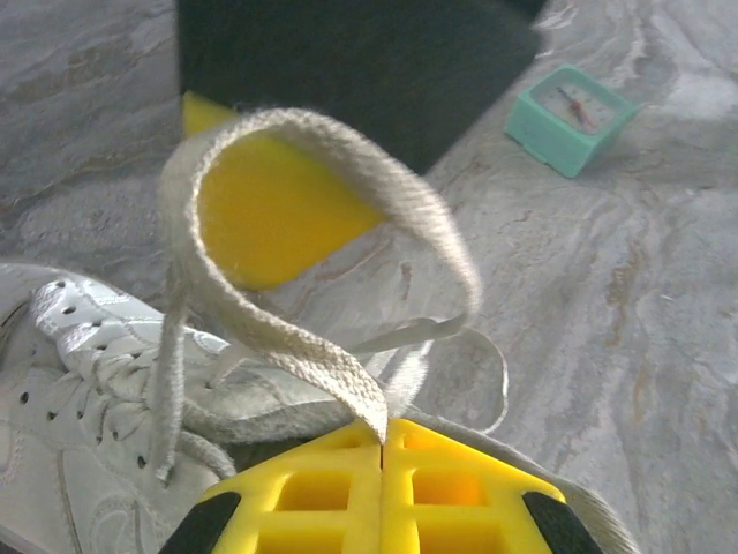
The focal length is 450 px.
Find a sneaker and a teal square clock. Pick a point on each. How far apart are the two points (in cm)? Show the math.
Sneaker: pixel (127, 404), depth ≈ 11.7 cm
Teal square clock: pixel (567, 118), depth ≈ 28.8 cm
Difference in the image plane ≈ 23.1 cm
Depth difference = 28.8 - 11.7 = 17.1 cm
Distance = sqrt(difference in the image plane^2 + depth difference^2) = sqrt(23.1^2 + 17.1^2) = 28.7 cm
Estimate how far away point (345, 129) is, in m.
0.065
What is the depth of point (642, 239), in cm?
27.7
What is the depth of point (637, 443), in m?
0.214
